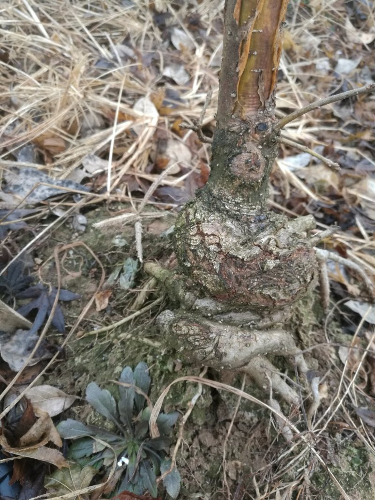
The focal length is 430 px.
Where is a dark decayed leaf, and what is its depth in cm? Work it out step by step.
Pixel: (36, 184)
Opposite edges: (6, 181), (87, 190)
Span in the image = √((87 - 6)² + (190 - 181)²) = 81 px
Physical span ≈ 9.5 cm
Distance = focal length × physical span / span in the image = 430 × 9.5 / 81 = 50.4 cm
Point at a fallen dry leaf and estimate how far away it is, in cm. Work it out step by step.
Pixel: (49, 399)
Opposite edges: (25, 393), (71, 404)
Span in the image = √((71 - 25)² + (404 - 393)²) = 47 px
Physical span ≈ 4.1 cm
Distance = focal length × physical span / span in the image = 430 × 4.1 / 47 = 37.5 cm
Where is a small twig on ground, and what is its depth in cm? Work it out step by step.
Pixel: (182, 426)
Opposite edges: (158, 482), (206, 366)
Span in the image = √((206 - 158)² + (482 - 366)²) = 126 px
Physical span ≈ 10.3 cm
Distance = focal length × physical span / span in the image = 430 × 10.3 / 126 = 35.2 cm
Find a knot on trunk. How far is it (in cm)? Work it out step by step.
Pixel: (246, 254)
Opposite edges: (176, 235), (316, 273)
Span in the image = √((316 - 176)² + (273 - 235)²) = 145 px
Physical span ≈ 11.2 cm
Distance = focal length × physical span / span in the image = 430 × 11.2 / 145 = 33.2 cm
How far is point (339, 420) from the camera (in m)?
0.381
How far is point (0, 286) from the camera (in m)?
0.422
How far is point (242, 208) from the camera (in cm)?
35.3
